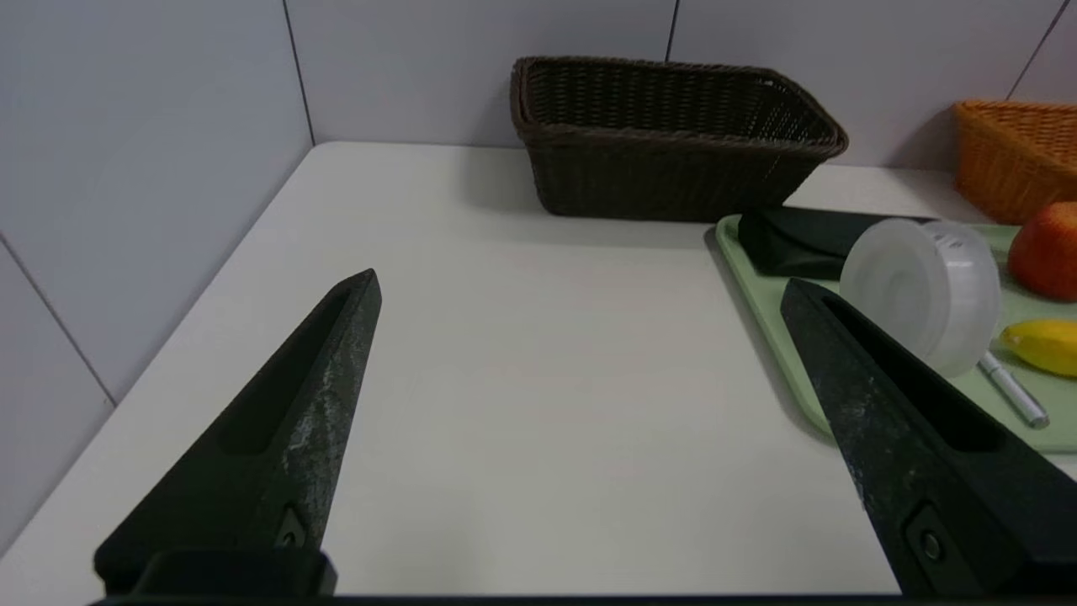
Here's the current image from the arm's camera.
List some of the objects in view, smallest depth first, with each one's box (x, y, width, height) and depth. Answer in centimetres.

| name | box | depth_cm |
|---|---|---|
| black plastic object | [782, 279, 295, 318] | 7.1 |
| clear plastic container | [840, 219, 161, 158] | 32.4 |
| silver marker pen | [979, 351, 70, 78] | 35.8 |
| green cutting board | [716, 215, 361, 238] | 37.1 |
| yellow banana | [1001, 319, 76, 58] | 37.4 |
| dark brown wicker basket | [511, 57, 337, 165] | 43.7 |
| red apple | [1008, 202, 69, 99] | 44.5 |
| black plastic object | [738, 207, 156, 73] | 45.2 |
| orange wicker basket | [954, 101, 123, 124] | 52.8 |

